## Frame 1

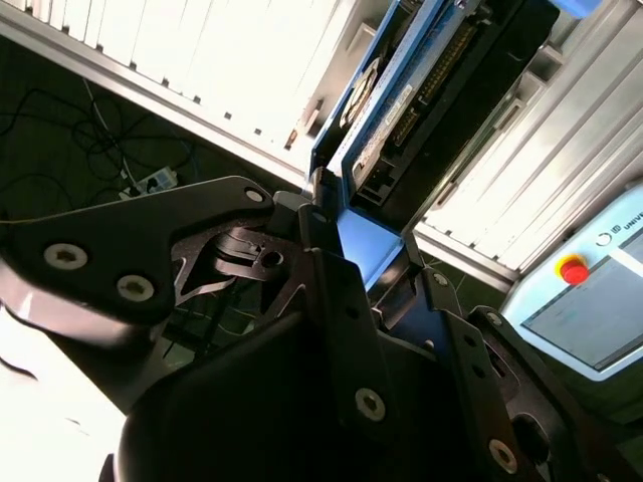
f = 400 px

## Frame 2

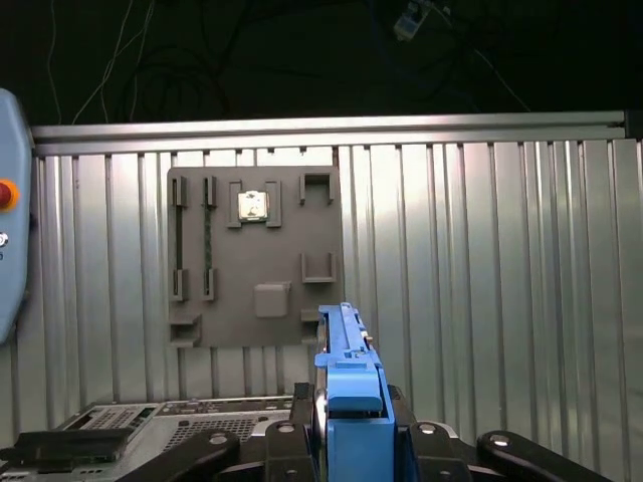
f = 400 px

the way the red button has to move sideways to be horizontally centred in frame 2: right.
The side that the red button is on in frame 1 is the right.
